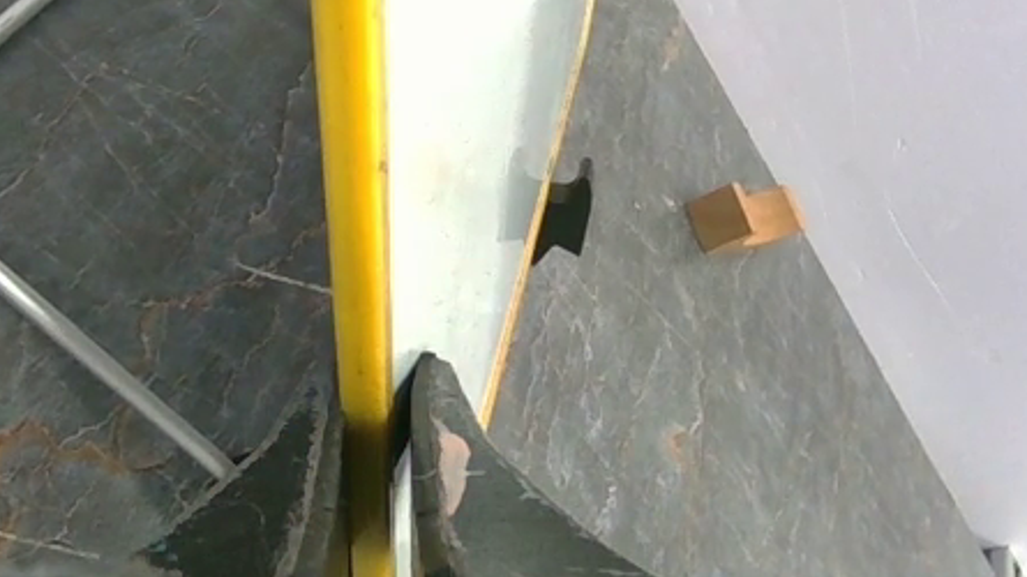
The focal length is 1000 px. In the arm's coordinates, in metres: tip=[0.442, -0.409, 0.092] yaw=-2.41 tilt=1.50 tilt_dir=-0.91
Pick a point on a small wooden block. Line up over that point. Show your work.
Small wooden block: pixel (741, 215)
Spot straight below the gripper: (112, 515)
Error right in the image ≈ 0.276 m
Error up in the image ≈ 0.198 m
Image right, in the arm's axes = (cos(yaw), sin(yaw)) = (cos(-2.41), sin(-2.41)) = (-0.744, -0.668)
Image up, in the arm's axes = (-sin(yaw), cos(yaw)) = (0.668, -0.744)
Move = error right × image right + error up × image up = 0.276 × (-0.744, -0.668) + 0.198 × (0.668, -0.744) = (-0.073, -0.332) m
Target = tip + move = (0.442, -0.409) + (-0.073, -0.332) = (0.369, -0.741) m
Distance to move = √((-0.073)² + (-0.332)²) = 0.340 m
Already lined up (within 0.02 m)? 0.340 ≥ 0.02, so no
